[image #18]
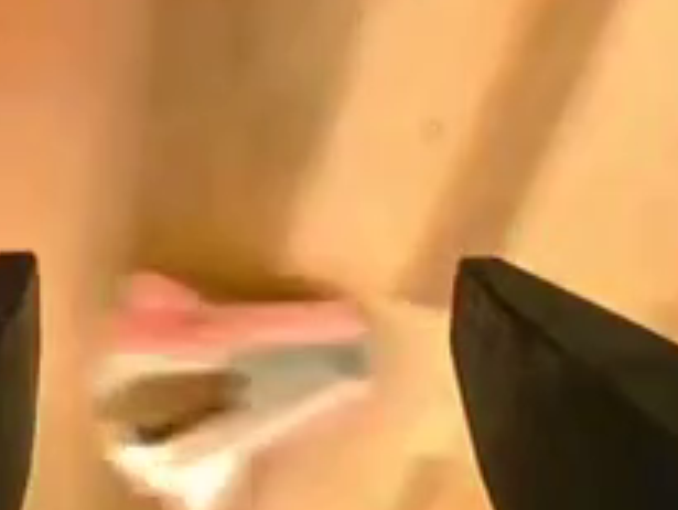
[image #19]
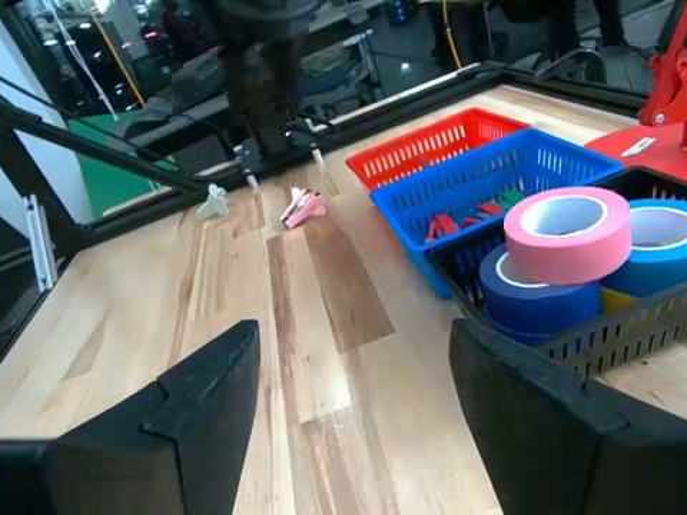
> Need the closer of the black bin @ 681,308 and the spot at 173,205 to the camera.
It looks like the black bin @ 681,308 is nearer.
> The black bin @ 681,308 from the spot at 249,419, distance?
I get 227 millimeters.
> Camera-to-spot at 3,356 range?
Approximately 502 millimeters.
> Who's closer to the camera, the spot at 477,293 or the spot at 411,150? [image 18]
The spot at 477,293 is nearer.
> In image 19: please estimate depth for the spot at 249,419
I'd estimate 94 millimeters.
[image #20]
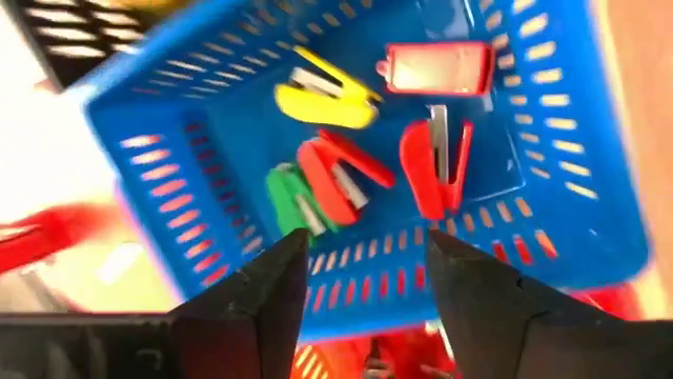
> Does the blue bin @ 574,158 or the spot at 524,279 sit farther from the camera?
Probably the blue bin @ 574,158.
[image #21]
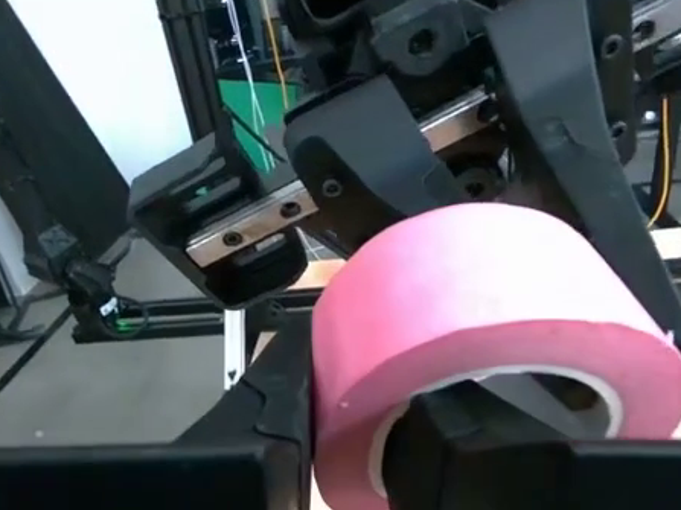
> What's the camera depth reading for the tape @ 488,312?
Somewhere near 72 millimeters.
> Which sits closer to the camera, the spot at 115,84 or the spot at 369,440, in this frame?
Closer: the spot at 369,440
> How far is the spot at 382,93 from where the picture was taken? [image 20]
It's 138 millimeters away.
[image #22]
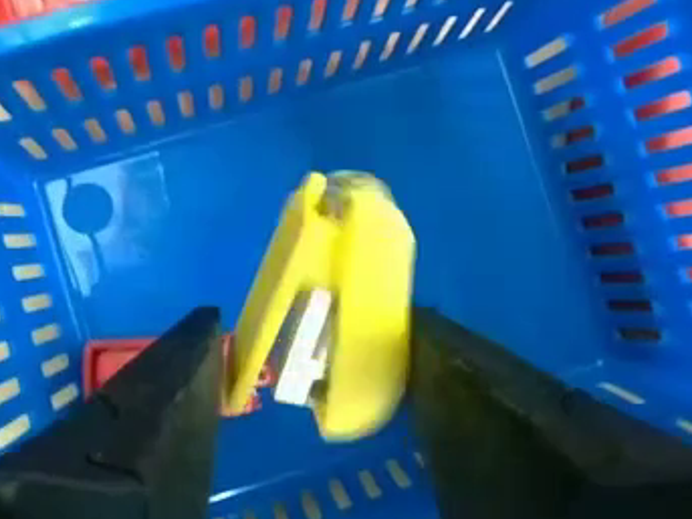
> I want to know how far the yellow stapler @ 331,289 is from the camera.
About 102 millimeters.
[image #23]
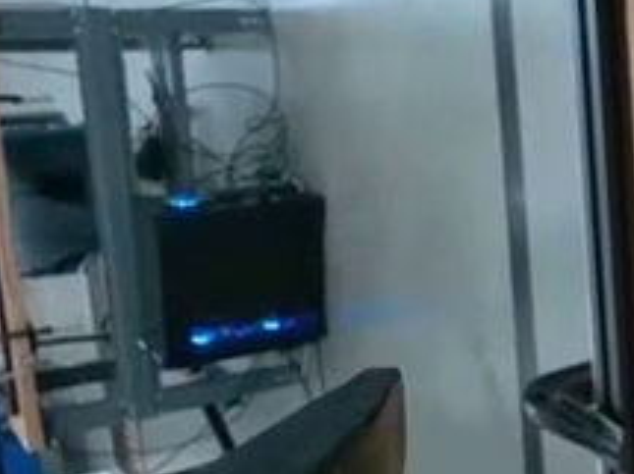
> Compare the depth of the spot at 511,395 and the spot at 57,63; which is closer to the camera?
That would be the spot at 511,395.
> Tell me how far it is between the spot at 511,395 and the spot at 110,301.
It comes to 1283 millimeters.
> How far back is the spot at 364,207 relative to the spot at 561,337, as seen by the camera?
Roughly 758 millimeters farther from the camera.
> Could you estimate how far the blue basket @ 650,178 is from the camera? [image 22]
Around 145 millimeters.
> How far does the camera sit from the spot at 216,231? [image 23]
Its depth is about 2881 millimeters.
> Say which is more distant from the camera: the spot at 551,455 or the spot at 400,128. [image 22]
The spot at 400,128 is the more distant one.
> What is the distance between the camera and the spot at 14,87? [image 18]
It's about 206 millimeters away.
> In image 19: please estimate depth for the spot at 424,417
Depth: 268 millimeters.
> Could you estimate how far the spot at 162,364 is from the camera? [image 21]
2084 millimeters from the camera.
